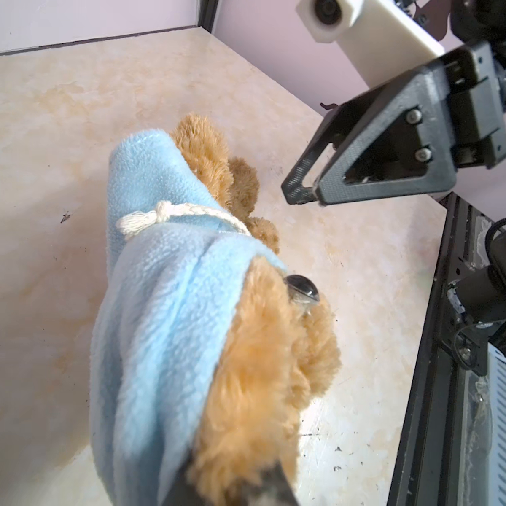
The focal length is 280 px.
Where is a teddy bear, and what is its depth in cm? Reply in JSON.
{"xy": [202, 394], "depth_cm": 6.3}
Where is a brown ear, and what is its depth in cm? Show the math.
Location: (200, 141)
Edges: (185, 117), (230, 191)
Apparent size = sqrt((230 - 185)^2 + (191 - 117)^2) = 87 px
True size ≈ 5.6 cm
Distance = focal length * true size / apparent size = 280 * 5.6 / 87 = 18.0 cm
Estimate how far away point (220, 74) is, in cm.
60.7
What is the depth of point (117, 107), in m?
0.44
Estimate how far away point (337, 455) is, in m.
0.27
